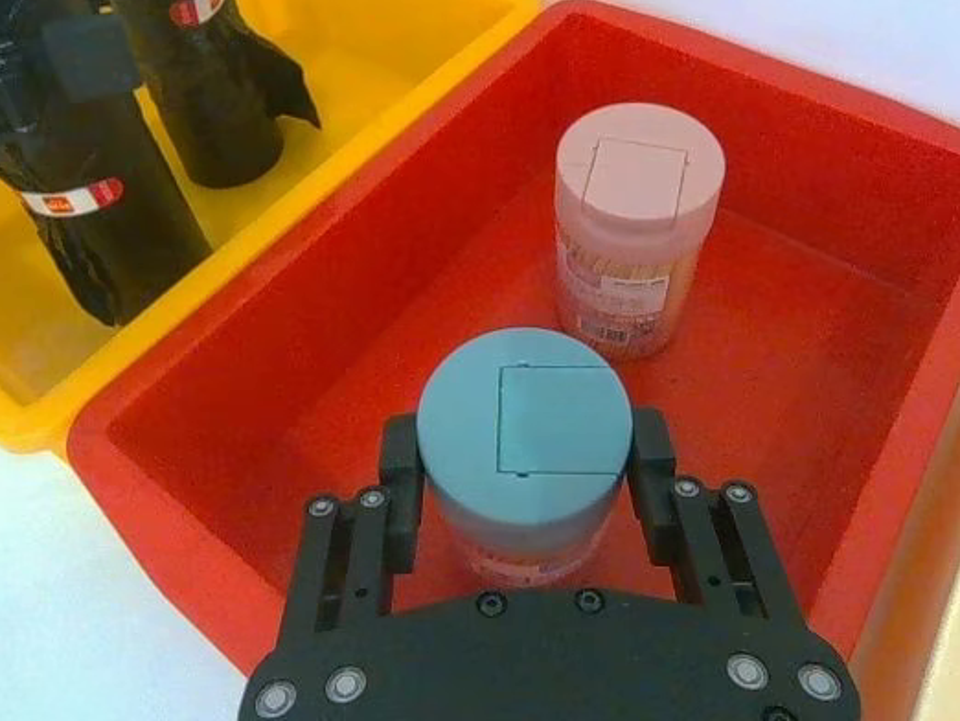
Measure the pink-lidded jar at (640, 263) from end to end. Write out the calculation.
True size ≈ 8.8 cm
Edge pixels: (640, 103), (640, 355)
Apparent size = 355 - 103 = 252 px
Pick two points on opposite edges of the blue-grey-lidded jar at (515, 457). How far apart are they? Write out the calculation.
True size ≈ 4.1 cm
Edge pixels: (423, 457), (626, 457)
Apparent size = 626 - 423 = 203 px
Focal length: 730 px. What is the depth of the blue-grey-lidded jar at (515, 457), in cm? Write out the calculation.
Depth = focal length · true size / apparent size = 730 · 4.1 / 203 = 14.7 cm
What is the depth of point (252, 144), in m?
0.315
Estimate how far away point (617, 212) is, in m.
0.204
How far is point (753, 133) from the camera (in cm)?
27.2
